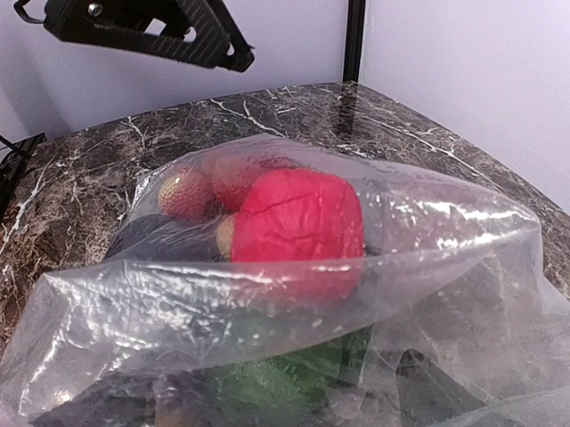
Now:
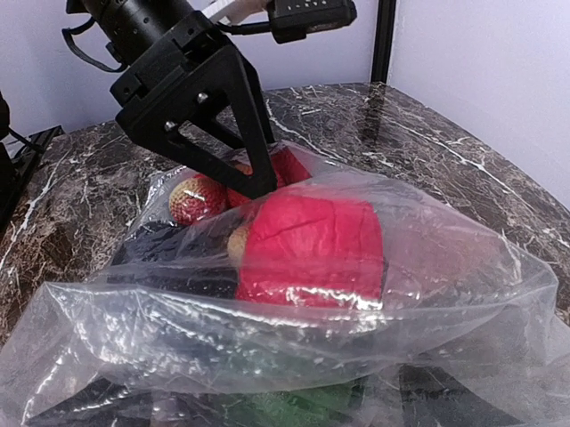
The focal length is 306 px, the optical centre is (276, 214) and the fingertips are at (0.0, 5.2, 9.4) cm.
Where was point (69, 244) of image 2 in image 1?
[62, 240]
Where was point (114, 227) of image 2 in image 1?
[106, 221]
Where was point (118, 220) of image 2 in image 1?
[110, 215]
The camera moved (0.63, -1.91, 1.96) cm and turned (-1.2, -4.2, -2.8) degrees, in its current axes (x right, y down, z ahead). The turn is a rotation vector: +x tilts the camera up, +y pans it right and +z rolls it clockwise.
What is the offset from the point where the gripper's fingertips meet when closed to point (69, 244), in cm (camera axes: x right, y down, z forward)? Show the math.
In image 1: (62, 240)
Lens distortion: too large to triangulate
Depth by eye: about 25.3 cm
Right of the camera: about -20.5 cm
Down from the camera: about 3.0 cm
Offset = (right, down, depth) - fingertips = (-20.5, 3.0, 25.3) - (0.0, 5.2, 9.4) = (-20.5, -2.2, 15.9) cm
Between the fingers? no
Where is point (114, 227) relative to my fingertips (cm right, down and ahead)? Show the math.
In image 1: (106, 221)
Lens distortion: too large to triangulate
Depth by eye: about 27.1 cm
Right of the camera: about -15.9 cm
Down from the camera: about 1.3 cm
Offset = (right, down, depth) - fingertips = (-15.9, 1.3, 27.1) - (0.0, 5.2, 9.4) = (-15.9, -3.9, 17.7) cm
Between the fingers? no
